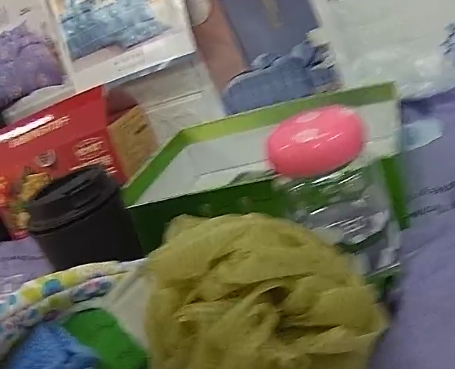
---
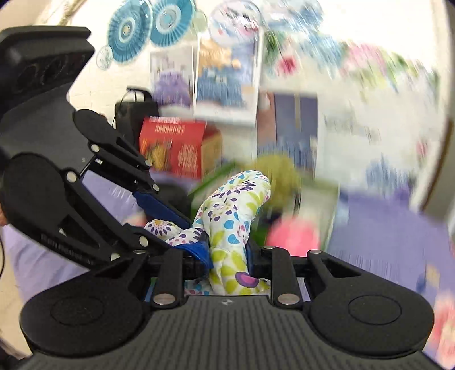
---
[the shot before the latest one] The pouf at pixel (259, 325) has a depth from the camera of two hundred twenty-two millimetres.
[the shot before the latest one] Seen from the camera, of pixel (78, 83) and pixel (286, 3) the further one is pixel (78, 83).
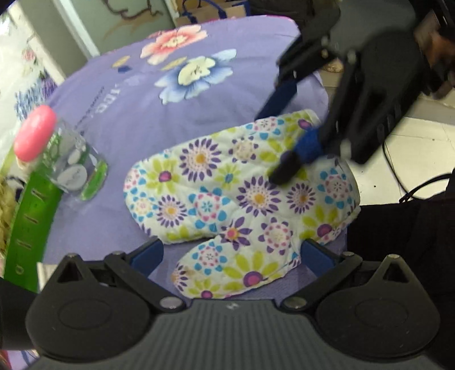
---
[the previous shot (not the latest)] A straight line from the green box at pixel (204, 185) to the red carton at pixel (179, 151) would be one hundred sixty-six millimetres long.
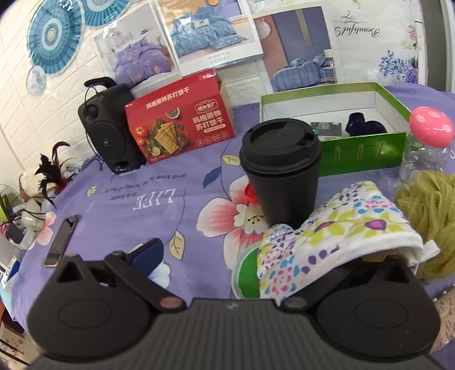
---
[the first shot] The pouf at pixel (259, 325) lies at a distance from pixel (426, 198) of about two hundred sixty-three millimetres.
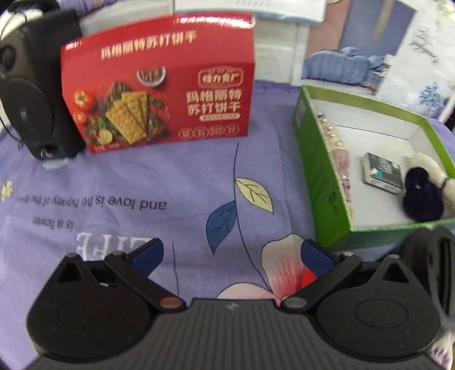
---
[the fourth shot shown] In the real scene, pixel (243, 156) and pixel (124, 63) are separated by five hundred one millimetres, point to point.
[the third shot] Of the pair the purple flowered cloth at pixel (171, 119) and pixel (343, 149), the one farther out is the purple flowered cloth at pixel (171, 119).
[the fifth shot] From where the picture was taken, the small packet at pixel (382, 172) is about two hundred forty-two millimetres away.
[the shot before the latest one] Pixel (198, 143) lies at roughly four hundred seventy-seven millimetres from the camera.
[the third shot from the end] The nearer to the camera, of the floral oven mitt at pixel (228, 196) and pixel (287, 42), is the floral oven mitt at pixel (228, 196).
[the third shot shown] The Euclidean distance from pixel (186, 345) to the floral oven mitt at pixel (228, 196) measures one hundred twenty-six millimetres.
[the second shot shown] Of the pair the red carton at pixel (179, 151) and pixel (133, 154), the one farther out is the red carton at pixel (179, 151).
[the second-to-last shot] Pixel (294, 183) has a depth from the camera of one hundred ninety-four millimetres.
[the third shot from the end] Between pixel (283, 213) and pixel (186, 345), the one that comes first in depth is pixel (186, 345).
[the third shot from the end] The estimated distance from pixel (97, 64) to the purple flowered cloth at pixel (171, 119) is four hundred forty-seven millimetres.
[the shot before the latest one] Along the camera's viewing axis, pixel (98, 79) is four hundred nine millimetres out.
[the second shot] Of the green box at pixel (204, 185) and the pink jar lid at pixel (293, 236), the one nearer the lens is the pink jar lid.
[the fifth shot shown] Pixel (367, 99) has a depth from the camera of two hundred sixty-four millimetres.
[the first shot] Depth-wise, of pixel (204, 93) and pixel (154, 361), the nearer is pixel (154, 361).
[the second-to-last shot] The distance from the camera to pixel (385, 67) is three hundred ninety-four millimetres.
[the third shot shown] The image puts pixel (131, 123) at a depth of two hundred sixty-eight millimetres.
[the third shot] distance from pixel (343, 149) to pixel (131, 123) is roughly two hundred seventy-five millimetres
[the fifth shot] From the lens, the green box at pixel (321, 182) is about two hundred seven millimetres away.
